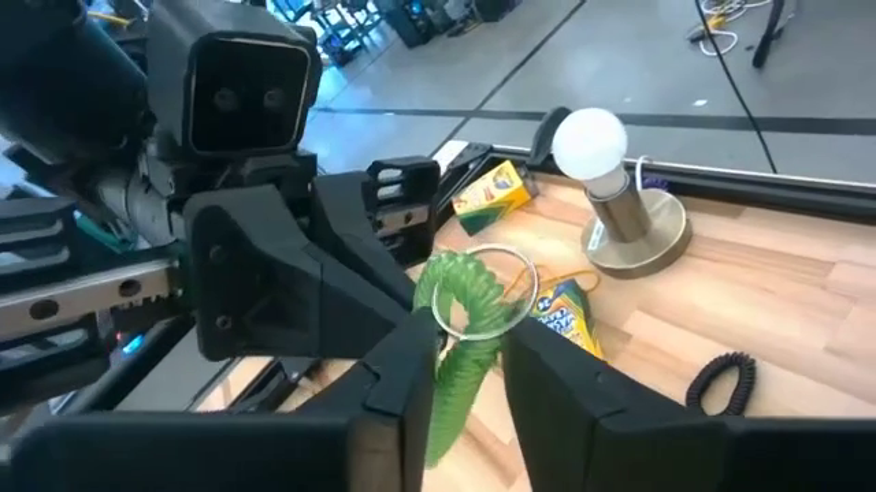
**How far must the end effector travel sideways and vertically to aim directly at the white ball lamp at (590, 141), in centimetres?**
11.3 to the right, then 1.3 up

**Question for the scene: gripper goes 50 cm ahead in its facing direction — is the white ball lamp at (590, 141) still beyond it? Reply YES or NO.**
NO.

